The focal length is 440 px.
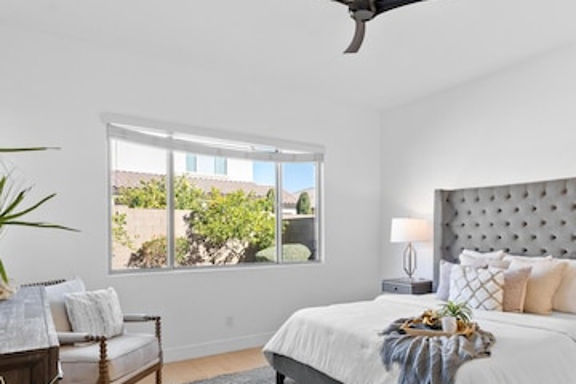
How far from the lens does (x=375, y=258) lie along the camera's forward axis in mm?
5286

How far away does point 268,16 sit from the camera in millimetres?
3341

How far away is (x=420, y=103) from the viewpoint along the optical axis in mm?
4911

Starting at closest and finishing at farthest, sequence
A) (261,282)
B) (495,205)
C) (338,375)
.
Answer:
(338,375) → (495,205) → (261,282)

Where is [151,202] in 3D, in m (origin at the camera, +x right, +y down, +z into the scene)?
(-1.21, 0.12, 4.30)

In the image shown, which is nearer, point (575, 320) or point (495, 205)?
point (575, 320)

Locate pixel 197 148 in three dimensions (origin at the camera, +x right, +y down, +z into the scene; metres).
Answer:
(-0.81, -0.39, 4.41)

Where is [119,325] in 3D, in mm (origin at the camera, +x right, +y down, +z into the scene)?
(-1195, 985, 3355)

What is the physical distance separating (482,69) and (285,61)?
5.97 feet

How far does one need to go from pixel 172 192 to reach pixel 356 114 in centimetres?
230

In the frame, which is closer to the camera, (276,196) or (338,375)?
(338,375)

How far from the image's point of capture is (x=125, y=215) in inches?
164

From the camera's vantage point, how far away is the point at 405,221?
443cm

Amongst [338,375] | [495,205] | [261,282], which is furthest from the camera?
[261,282]

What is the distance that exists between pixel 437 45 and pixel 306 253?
2.56 metres

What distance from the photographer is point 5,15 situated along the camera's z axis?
3.62 meters

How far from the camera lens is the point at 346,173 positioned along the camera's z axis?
515cm

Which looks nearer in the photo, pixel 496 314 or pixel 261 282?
pixel 496 314

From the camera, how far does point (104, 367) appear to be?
2.81 meters

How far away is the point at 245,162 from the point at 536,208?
2847 mm

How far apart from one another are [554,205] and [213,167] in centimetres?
316

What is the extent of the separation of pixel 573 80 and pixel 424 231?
6.22 feet

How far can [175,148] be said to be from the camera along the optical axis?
430 centimetres
